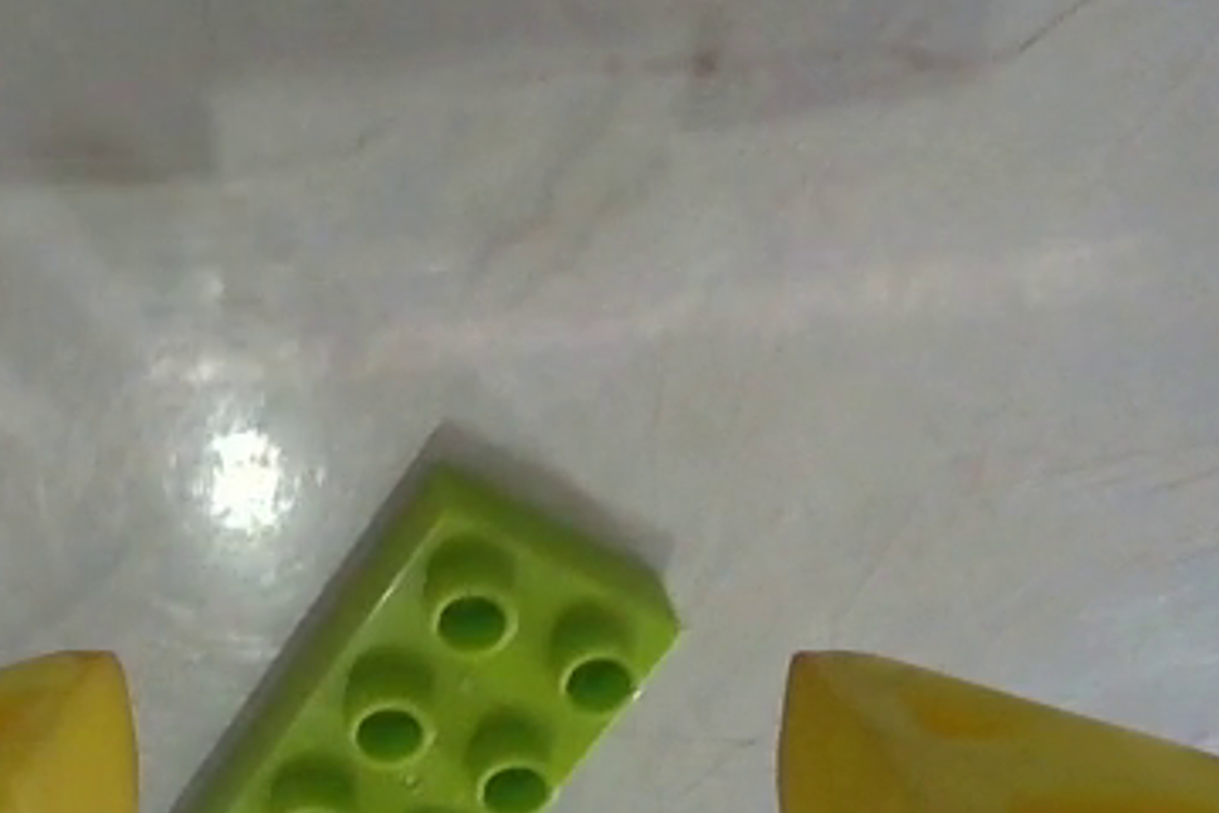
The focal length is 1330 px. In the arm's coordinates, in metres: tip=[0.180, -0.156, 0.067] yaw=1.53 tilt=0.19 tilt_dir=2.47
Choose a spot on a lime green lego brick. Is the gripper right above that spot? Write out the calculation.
Lime green lego brick: pixel (468, 658)
Where the gripper would land: (395, 409)
Offset right in the image ≈ 0.006 m
Offset up in the image ≈ -0.024 m
Image right, in the arm's axes = (cos(yaw), sin(yaw)) = (cos(1.53), sin(1.53)) = (0.041, 0.999)
Image up, in the arm's axes = (-sin(yaw), cos(yaw)) = (-0.999, 0.041)
Move = offset right × image right + offset up × image up = 0.006 × (0.041, 0.999) + (-0.024) × (-0.999, 0.041) = (0.024, 0.005) m
New position = tip + move = (0.180, -0.156) + (0.024, 0.005) = (0.204, -0.151) m
Length of the move = √(0.024² + 0.005²) = 0.025 m
Lined up (within 0.02 m)? 0.025 ≥ 0.02, so no
